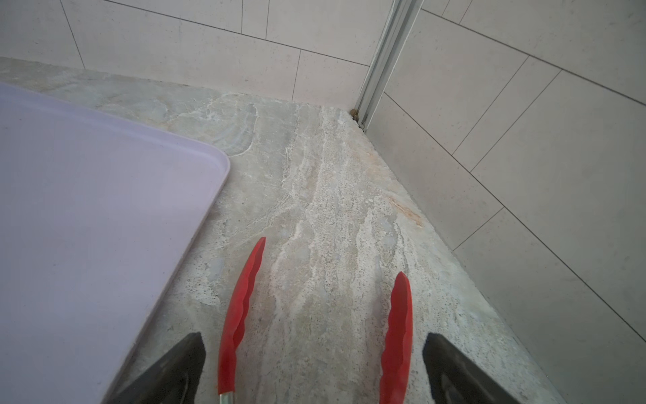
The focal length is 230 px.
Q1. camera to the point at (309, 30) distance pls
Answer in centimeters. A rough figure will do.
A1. Around 37 cm.

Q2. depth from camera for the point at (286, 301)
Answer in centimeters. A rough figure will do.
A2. It's about 17 cm away.

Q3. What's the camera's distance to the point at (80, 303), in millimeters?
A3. About 136 mm from the camera.

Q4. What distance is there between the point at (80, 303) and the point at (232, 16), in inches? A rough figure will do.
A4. About 15 in, straight-line.

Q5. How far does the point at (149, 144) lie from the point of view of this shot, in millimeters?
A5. Looks like 239 mm.

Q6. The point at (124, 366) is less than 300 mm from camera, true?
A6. Yes

